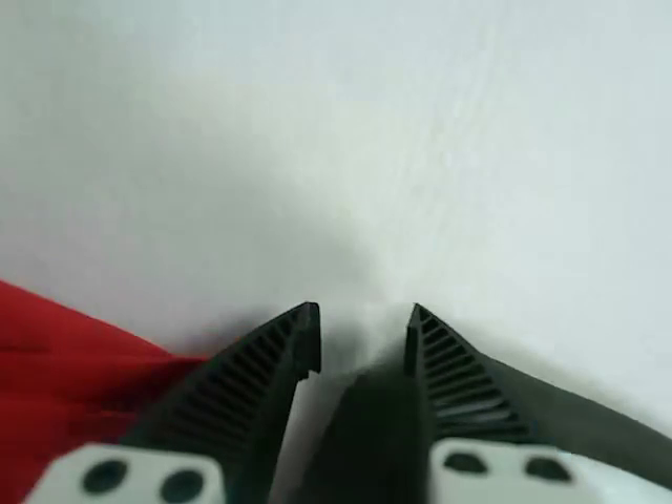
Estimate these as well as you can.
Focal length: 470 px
The photo places pixel (269, 309) at a depth of 5.4 inches.
The distance from the camera to pixel (279, 366) is 4.2 inches.
In the real scene, pixel (266, 232) and pixel (318, 401) are separated by 2.0 inches, point to point.
distance from pixel (269, 309) to pixel (412, 226) is roughly 2.0 inches
Pixel (412, 226) appears at a camera distance of 5.8 inches.
Seen from the camera, pixel (135, 49) lies at a depth of 5.1 inches.
